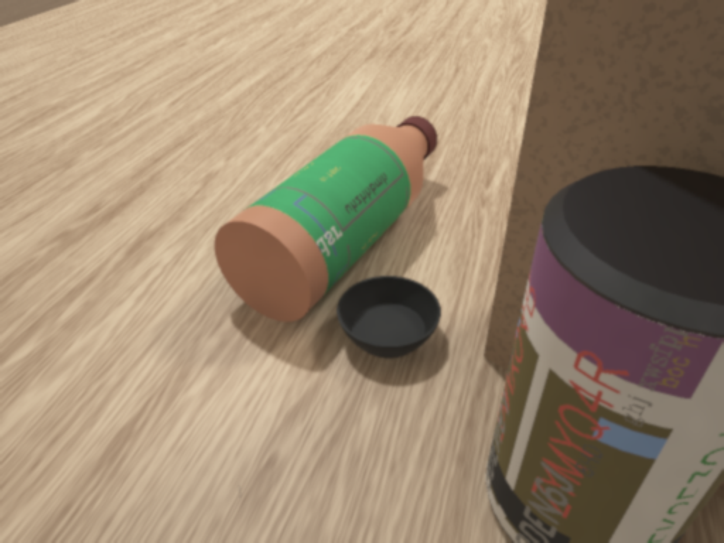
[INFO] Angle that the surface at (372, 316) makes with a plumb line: 90°
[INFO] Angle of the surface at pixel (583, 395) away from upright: 0°
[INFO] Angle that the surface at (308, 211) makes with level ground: 27°
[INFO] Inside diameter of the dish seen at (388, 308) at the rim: 4.8 cm
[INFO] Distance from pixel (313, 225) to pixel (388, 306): 6.0 cm
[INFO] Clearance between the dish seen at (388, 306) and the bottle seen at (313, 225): 0.7 cm
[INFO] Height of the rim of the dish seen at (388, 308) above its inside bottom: 1.3 cm
